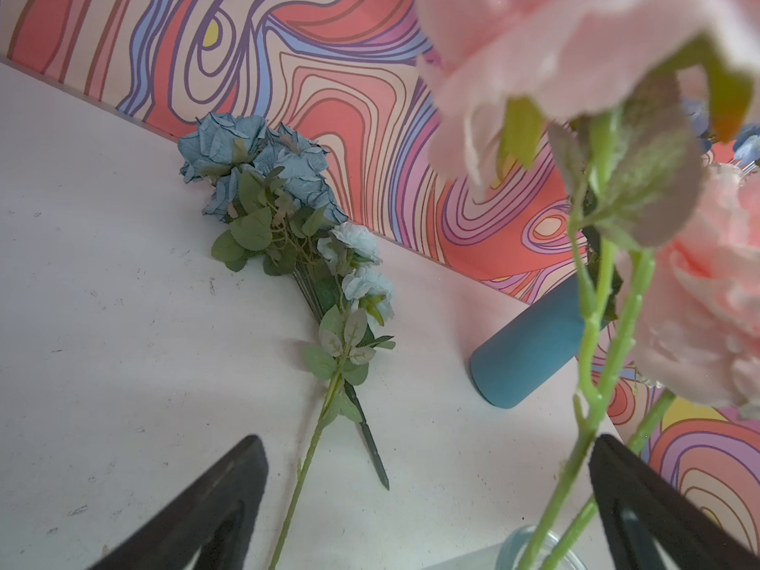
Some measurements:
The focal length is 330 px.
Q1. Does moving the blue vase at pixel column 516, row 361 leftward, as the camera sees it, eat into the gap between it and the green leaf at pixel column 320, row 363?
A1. Yes

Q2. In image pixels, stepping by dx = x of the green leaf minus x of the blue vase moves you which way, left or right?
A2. Left

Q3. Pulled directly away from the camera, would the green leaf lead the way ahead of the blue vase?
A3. No

